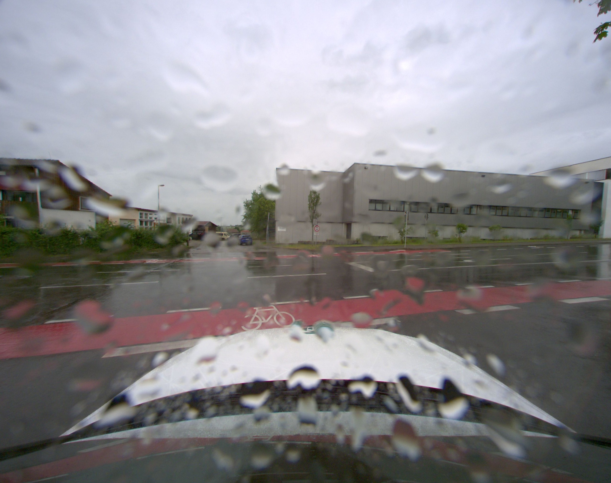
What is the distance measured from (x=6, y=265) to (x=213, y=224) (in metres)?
47.5

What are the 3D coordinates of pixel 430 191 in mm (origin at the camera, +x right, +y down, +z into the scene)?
(16185, -6381, 30643)

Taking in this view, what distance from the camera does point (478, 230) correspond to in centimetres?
3214

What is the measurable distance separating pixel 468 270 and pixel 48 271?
2482 centimetres

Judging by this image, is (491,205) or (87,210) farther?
(491,205)

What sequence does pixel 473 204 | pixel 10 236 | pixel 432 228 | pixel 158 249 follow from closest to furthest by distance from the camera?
pixel 10 236 → pixel 158 249 → pixel 432 228 → pixel 473 204

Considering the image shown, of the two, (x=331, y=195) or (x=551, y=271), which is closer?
(x=551, y=271)

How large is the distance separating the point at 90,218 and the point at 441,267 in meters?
34.9

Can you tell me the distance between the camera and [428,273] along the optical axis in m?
9.18

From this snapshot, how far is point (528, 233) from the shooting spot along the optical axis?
33.2 metres

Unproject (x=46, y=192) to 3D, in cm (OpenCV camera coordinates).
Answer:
(-2473, -441, 2150)

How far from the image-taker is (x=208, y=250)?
853 inches

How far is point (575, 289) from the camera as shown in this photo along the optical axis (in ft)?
21.8

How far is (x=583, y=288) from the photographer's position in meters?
6.85

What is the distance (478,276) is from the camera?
8693 mm

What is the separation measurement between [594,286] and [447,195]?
26.8 meters

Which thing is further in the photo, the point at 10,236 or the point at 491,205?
the point at 491,205

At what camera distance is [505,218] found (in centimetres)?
3239

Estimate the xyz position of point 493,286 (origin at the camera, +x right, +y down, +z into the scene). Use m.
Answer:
(5.67, 1.40, 7.05)

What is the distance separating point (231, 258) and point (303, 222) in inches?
789

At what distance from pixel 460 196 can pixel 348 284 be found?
3188cm

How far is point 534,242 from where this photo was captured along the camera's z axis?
2494cm

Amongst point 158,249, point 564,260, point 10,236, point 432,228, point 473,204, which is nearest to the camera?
point 564,260
